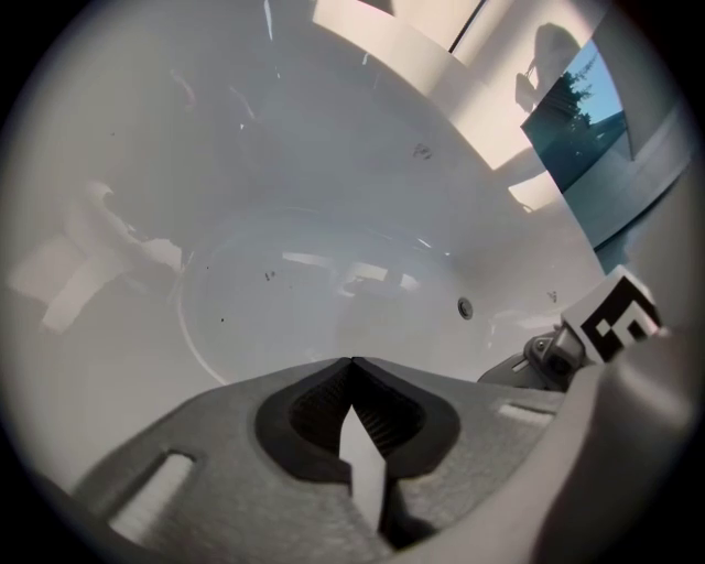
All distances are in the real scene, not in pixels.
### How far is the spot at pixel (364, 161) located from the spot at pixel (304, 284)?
28.8 cm.

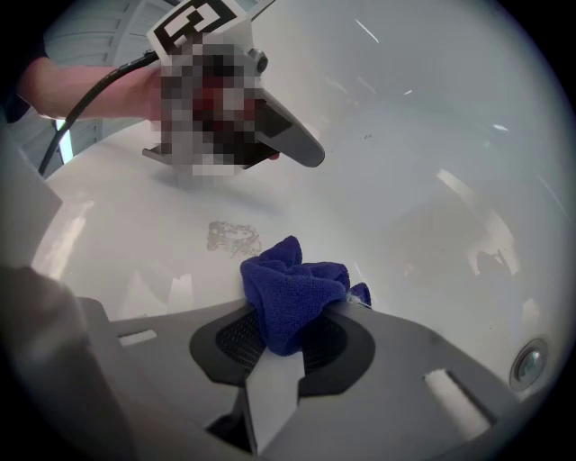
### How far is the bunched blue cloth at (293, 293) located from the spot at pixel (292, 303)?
0.7 cm.

